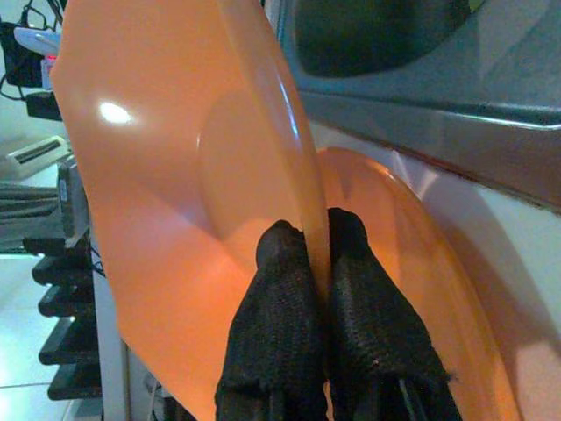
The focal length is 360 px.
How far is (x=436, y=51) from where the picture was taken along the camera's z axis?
14.2 centimetres

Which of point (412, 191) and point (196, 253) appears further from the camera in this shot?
point (196, 253)

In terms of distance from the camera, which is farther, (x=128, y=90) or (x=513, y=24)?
(x=128, y=90)

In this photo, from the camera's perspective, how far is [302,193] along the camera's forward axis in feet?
0.236

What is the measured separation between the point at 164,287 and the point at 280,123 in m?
0.186

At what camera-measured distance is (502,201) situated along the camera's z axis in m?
0.110

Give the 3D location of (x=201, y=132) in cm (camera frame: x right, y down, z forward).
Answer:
(-4.5, -4.6, 19.2)

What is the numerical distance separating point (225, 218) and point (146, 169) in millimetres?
59

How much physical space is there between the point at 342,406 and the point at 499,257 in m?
0.081

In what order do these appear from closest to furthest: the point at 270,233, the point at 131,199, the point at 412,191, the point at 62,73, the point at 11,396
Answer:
1. the point at 270,233
2. the point at 412,191
3. the point at 62,73
4. the point at 131,199
5. the point at 11,396

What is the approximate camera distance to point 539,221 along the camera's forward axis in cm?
9.9

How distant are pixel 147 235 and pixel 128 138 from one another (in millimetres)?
62

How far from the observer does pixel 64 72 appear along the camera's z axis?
0.608 ft

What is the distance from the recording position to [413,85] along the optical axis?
15.6cm

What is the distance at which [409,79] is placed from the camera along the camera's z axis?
15.9cm

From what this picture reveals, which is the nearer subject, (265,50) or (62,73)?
(265,50)

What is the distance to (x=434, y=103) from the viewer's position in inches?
5.58

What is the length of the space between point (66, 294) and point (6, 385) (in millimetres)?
342

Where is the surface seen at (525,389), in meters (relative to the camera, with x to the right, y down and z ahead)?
(0.073, 0.052, 0.105)

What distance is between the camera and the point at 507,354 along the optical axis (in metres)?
0.110

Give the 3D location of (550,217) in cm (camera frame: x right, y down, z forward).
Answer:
(7.4, 0.0, 9.6)

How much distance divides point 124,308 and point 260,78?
20.0 cm

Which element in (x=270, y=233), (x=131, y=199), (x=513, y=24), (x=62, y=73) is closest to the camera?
(x=270, y=233)
